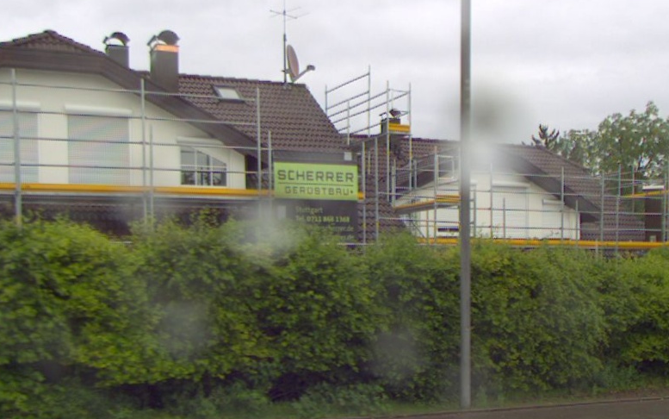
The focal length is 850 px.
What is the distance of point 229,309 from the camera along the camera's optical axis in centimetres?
1072

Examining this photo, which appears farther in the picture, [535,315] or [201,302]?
[535,315]

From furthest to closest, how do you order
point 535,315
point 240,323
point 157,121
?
point 157,121 → point 535,315 → point 240,323

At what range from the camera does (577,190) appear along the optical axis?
32.4 metres

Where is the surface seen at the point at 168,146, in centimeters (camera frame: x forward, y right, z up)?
(1992, -386, 136)

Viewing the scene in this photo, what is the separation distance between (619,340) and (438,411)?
17.7ft

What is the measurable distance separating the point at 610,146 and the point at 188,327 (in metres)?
58.0

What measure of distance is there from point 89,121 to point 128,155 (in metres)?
1.09

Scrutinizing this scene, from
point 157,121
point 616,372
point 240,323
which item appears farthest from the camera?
point 157,121

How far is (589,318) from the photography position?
45.7ft

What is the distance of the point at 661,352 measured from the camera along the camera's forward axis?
15602 mm

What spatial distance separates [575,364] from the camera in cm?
1407

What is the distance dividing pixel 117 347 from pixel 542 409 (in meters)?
6.23

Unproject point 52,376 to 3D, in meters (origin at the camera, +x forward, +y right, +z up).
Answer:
(10.89, -3.70, -2.10)

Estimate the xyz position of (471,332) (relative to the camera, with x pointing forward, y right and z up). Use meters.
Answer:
(13.20, 2.14, -1.86)

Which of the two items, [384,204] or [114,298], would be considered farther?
[384,204]

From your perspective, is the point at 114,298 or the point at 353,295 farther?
the point at 353,295

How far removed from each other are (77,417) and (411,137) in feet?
83.1

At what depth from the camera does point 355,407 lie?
11.3 metres

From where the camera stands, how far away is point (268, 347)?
11113 mm

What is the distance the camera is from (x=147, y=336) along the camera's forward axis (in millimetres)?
9957

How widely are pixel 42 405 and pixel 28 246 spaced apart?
1704mm

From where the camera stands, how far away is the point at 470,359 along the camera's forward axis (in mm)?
12534
